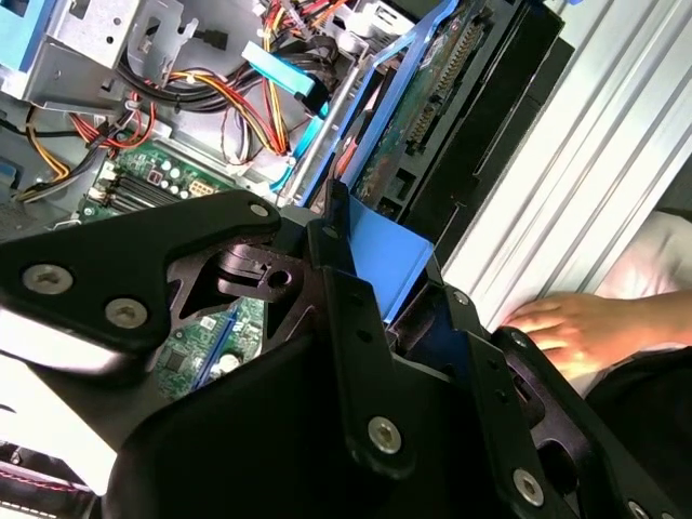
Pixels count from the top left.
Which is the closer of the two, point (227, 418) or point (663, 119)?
Point (227, 418)

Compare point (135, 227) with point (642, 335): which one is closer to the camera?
Point (135, 227)

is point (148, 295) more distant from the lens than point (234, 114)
Nope

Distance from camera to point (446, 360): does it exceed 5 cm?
Yep

